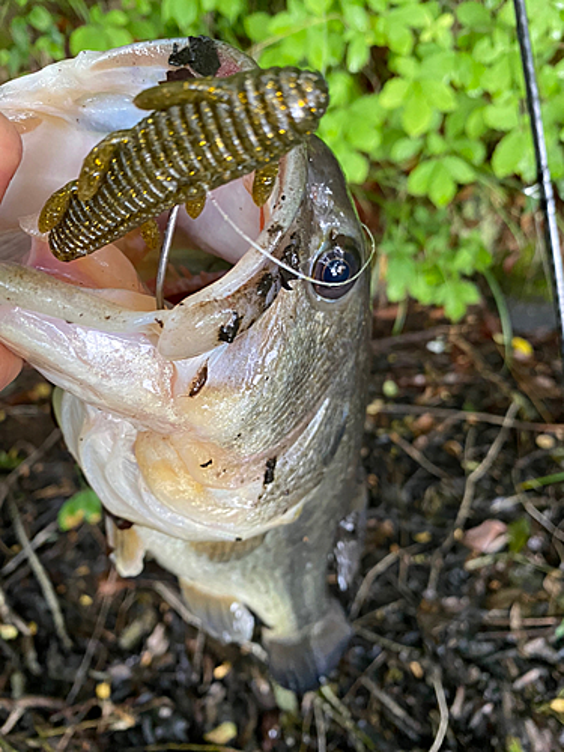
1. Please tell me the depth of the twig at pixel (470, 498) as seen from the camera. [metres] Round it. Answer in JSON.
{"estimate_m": 0.59}
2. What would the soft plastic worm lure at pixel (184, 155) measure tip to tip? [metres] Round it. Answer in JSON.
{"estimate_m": 0.08}
